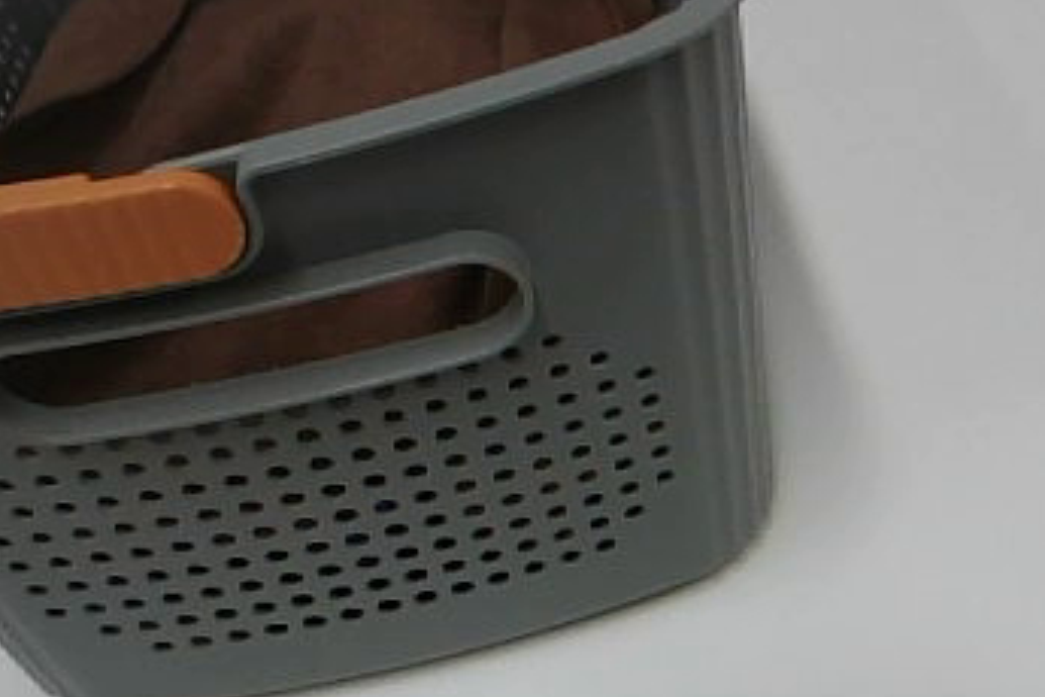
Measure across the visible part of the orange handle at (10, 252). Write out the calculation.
Actual size ≈ 2.4 cm
Edges: (2, 186), (17, 309)
Size in pixels = √((17 - 2)² + (309 - 186)²) = 124 px
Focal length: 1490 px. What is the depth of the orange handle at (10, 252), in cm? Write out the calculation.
Depth = focal length · actual size / size in pixels = 1490 · 2.4 / 124 = 28.8 cm
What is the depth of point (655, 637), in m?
0.442
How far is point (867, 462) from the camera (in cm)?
47.9
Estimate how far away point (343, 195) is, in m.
0.299
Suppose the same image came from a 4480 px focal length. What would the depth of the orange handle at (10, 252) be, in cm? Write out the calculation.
Depth = focal length · actual size / size in pixels = 4480 · 2.4 / 124 = 86.7 cm
